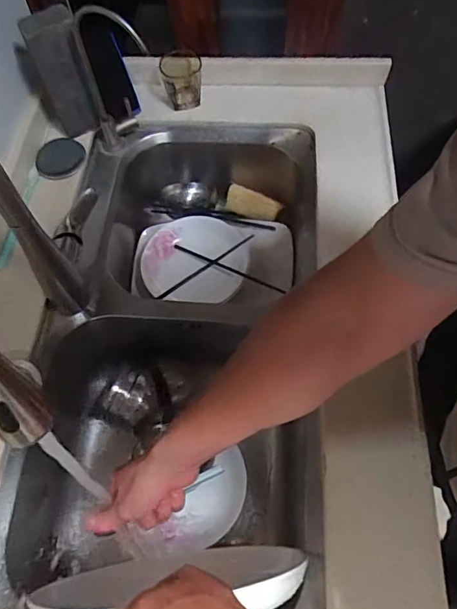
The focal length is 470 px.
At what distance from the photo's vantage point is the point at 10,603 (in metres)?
0.558

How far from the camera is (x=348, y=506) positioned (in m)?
0.574

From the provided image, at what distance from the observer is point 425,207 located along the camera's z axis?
317mm

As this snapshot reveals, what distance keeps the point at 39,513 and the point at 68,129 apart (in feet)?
2.037

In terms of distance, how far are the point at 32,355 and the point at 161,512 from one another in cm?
28.4

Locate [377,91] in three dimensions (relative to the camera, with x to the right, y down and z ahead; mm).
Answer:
(258, -371, 806)

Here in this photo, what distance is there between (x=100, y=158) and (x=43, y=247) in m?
0.311

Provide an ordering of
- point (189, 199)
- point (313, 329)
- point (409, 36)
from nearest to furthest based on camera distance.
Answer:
point (313, 329) → point (409, 36) → point (189, 199)

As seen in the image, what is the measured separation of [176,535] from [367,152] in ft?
2.175

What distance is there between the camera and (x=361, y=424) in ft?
1.967

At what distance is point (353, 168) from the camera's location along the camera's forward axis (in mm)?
766

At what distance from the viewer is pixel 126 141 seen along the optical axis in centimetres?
82.5

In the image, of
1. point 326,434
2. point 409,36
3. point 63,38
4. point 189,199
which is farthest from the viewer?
point 189,199

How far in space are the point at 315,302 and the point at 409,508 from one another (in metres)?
0.320

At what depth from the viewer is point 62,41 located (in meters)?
0.652

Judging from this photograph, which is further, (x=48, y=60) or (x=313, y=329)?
(x=48, y=60)

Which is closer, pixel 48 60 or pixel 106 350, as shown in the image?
pixel 48 60

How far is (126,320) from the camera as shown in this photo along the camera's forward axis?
0.726 metres

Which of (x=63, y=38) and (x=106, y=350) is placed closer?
(x=63, y=38)

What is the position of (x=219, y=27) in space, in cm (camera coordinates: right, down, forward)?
(-1.5, -47.9, 77.9)

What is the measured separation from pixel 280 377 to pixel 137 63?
691mm

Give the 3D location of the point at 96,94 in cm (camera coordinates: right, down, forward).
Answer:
(-21.5, -34.2, 73.0)

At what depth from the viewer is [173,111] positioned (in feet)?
2.706
